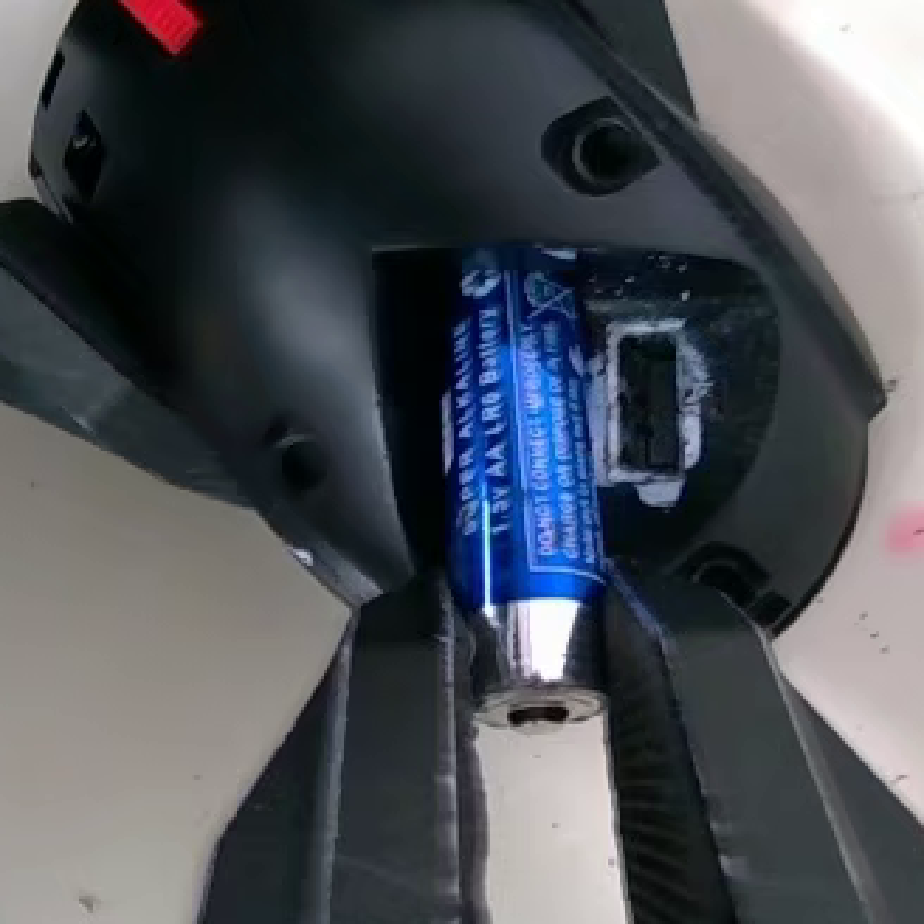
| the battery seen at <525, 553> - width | 1.4 centimetres |
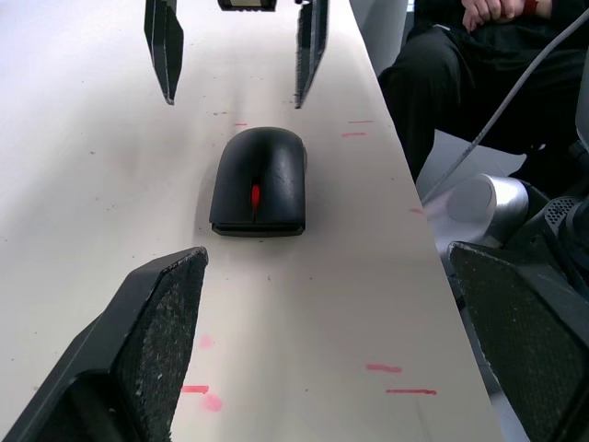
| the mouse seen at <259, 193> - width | 5.7 centimetres |
